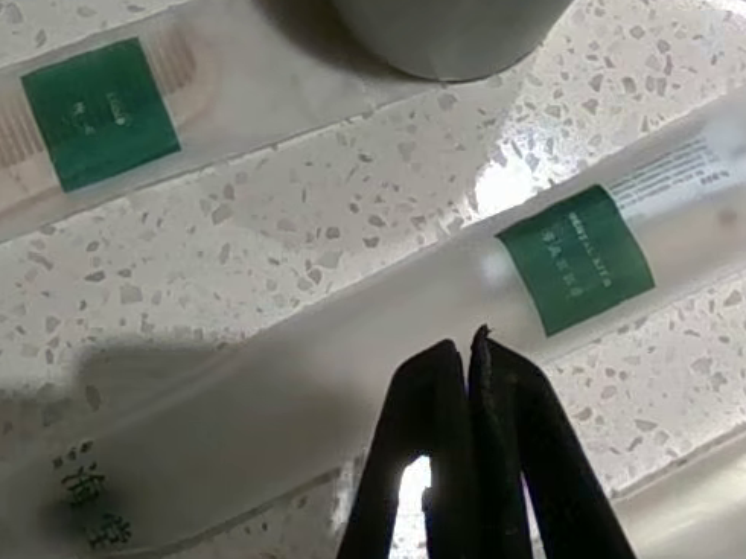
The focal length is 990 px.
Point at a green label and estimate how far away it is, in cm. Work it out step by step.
Location: (102, 118)
Opposite edges: (42, 135), (159, 91)
Apparent span = √((159 − 42)² + (135 − 91)²) = 125 px
True span ≈ 2.8 cm
Distance = focal length × true span ÷ apparent span = 990 × 2.8 ÷ 125 = 22.2 cm
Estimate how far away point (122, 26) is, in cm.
22.7
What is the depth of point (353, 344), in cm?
21.7
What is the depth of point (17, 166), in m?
0.223
